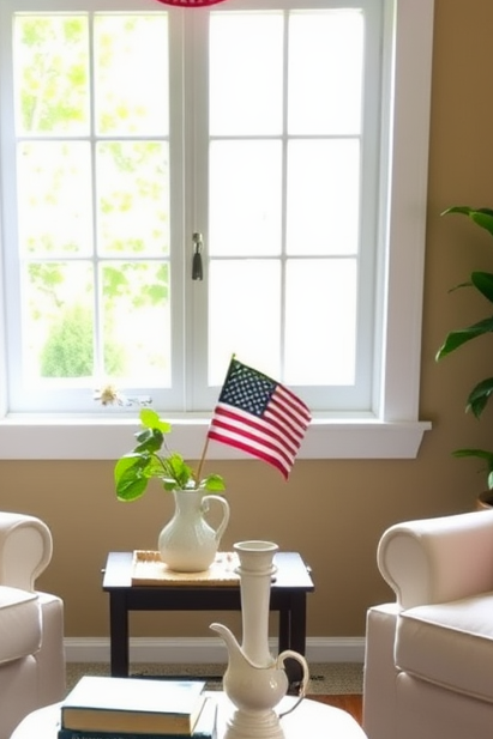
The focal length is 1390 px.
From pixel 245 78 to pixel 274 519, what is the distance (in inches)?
50.1

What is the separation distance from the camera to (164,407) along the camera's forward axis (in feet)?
13.8

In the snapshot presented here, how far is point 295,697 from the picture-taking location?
2.64 meters

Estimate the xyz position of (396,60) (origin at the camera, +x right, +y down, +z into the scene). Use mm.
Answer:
(411, -846, 4010)

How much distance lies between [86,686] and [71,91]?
2183mm

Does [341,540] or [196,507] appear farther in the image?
[341,540]

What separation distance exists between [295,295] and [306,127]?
0.48 m

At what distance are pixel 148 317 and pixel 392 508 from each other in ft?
3.03

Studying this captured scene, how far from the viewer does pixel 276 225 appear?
164 inches

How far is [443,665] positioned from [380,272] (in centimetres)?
149

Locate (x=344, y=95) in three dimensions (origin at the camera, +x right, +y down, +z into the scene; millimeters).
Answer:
(278, -778, 4134)

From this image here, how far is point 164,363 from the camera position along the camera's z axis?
4.19 m

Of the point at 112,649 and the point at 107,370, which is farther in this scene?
the point at 107,370

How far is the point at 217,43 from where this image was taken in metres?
4.08

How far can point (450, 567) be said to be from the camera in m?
3.14

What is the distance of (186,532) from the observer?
333 cm

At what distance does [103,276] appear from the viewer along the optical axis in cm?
417

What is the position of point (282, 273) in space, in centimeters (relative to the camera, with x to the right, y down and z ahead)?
(10, -28, 417)

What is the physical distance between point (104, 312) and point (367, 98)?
0.97 meters

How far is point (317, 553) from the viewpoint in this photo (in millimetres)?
4135

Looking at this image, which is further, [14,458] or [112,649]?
[14,458]
